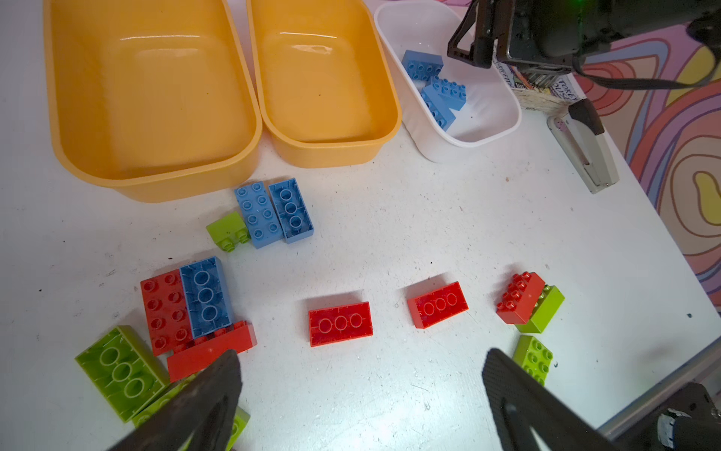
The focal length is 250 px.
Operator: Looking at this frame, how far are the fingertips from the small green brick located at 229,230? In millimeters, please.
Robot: About 209 mm from the small green brick located at 229,230.
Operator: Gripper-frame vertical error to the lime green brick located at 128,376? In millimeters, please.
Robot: The up/down move of the end effector in its own frame that lines it up with the lime green brick located at 128,376 is 110 mm down.
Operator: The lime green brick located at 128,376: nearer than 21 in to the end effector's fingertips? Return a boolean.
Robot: true
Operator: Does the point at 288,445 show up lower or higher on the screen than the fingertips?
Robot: The point at 288,445 is lower in the shot.
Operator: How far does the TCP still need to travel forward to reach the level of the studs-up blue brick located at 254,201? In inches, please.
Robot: 7.8 in or so.
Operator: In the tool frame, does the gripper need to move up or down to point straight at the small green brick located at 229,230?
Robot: In gripper coordinates, the vertical direction toward the small green brick located at 229,230 is down.
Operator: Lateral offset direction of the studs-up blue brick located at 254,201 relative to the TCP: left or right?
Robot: Left.
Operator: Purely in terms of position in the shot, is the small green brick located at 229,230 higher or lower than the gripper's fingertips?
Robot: The small green brick located at 229,230 is higher in the shot.
